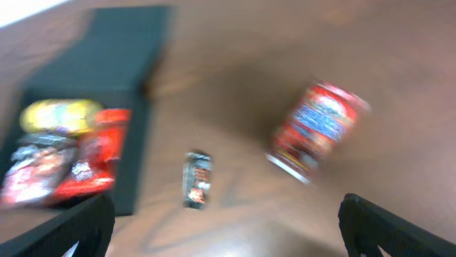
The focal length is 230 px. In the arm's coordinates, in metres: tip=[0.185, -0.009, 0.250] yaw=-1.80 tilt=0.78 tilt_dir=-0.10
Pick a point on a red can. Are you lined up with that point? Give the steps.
Red can: pixel (322, 120)
Where the gripper would land if lowered vertically: (249, 211)
Error right in the picture ≈ 0.107 m
Error up in the picture ≈ 0.119 m
Picture right, in the arm's axes = (cos(yaw), sin(yaw)) = (cos(-1.80), sin(-1.80)) = (-0.227, -0.974)
Picture up, in the arm's axes = (-sin(yaw), cos(yaw)) = (0.974, -0.227)
Move = error right × picture right + error up × picture up = 0.107 × (-0.227, -0.974) + 0.119 × (0.974, -0.227) = (0.092, -0.131) m
Goal = tip + move = (0.185, -0.009) + (0.092, -0.131) = (0.277, -0.140) m
Length of the move = √(0.092² + (-0.131)²) = 0.160 m
Lined up (within 0.02 m)? 0.160 ≥ 0.02, so no
